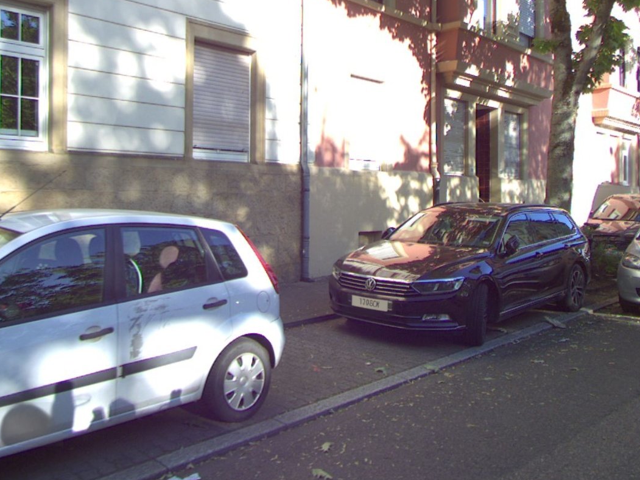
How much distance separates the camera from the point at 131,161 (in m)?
7.69

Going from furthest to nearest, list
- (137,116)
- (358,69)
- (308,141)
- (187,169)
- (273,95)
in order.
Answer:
(358,69) → (308,141) → (273,95) → (187,169) → (137,116)

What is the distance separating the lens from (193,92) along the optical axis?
28.4 ft

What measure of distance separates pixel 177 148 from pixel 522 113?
11.7 metres

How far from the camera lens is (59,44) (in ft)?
22.6

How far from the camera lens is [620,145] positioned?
2328cm

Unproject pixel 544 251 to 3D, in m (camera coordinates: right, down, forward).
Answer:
(2.74, 0.12, 7.89)

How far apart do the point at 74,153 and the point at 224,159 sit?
2418 mm

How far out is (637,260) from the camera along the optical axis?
9.05m

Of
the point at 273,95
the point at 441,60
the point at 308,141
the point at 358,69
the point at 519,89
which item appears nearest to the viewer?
the point at 273,95

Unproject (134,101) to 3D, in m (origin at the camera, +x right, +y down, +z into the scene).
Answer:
(-2.49, -1.77, 7.76)

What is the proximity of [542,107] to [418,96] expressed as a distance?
251 inches

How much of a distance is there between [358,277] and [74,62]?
4.28 m

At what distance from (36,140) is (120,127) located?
107 centimetres

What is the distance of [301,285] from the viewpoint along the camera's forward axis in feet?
31.3

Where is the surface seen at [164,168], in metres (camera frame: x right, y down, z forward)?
(-2.14, -0.94, 8.10)

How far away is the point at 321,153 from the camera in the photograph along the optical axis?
10625 mm

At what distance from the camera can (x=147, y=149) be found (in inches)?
313

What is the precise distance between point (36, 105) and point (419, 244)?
4.94m

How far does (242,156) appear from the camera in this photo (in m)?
9.54

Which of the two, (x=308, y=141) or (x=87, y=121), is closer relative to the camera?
(x=87, y=121)

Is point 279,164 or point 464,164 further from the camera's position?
point 464,164
